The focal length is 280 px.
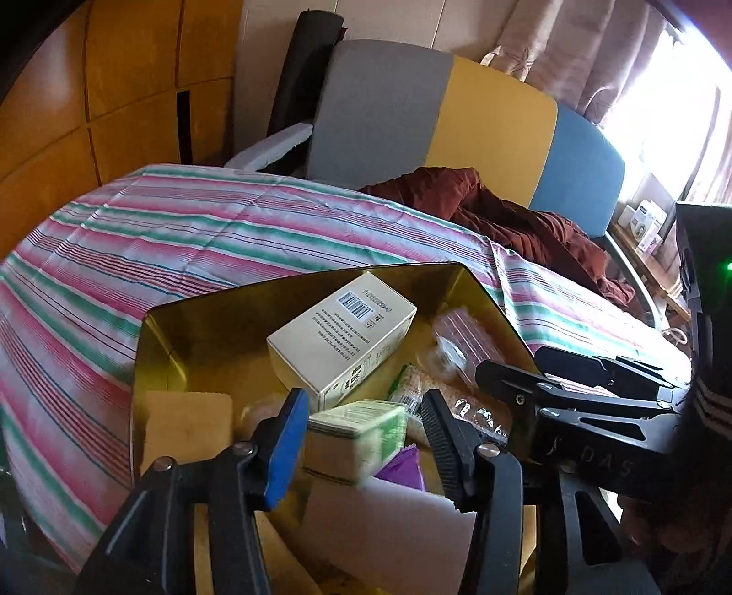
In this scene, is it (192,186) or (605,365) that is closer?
(605,365)

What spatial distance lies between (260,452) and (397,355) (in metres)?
0.170

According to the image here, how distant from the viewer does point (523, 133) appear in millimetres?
626

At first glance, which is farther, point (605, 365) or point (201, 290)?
point (201, 290)

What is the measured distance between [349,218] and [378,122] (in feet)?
1.930

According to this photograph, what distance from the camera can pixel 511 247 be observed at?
447 mm

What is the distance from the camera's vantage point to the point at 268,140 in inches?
23.41

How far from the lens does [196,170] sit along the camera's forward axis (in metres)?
0.409

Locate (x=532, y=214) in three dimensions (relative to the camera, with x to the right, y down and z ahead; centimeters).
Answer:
(33.7, -21.4, 46.5)

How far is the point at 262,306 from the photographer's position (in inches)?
8.19

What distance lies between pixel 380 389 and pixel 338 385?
0.187 ft

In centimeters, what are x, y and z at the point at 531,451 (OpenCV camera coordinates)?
(6.0, 4.7, 8.0)

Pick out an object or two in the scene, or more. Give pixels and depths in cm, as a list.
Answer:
- gold tin [183,330]: 18.9 cm
- green-and-white carton [355,433]: 11.2 cm

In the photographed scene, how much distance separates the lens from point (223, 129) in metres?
0.888

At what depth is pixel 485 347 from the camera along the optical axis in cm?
20.7

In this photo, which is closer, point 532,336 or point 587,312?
point 532,336

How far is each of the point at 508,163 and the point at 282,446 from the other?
0.944 m

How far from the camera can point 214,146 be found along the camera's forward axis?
88.3 centimetres
